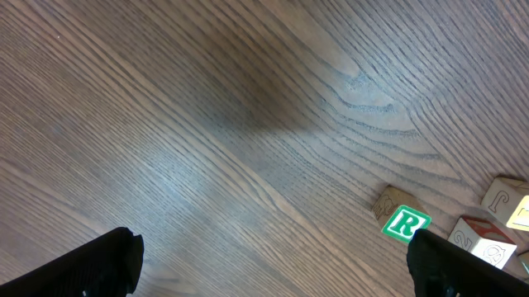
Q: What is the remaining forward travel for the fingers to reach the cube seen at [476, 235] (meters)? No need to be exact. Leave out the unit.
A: 0.10
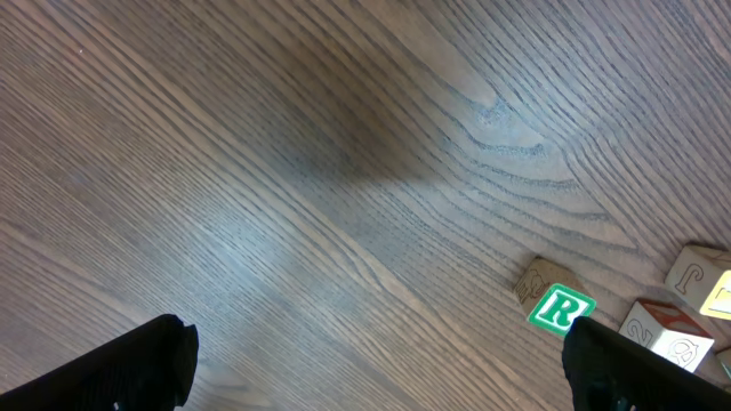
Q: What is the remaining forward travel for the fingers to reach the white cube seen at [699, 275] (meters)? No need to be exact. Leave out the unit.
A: 0.10
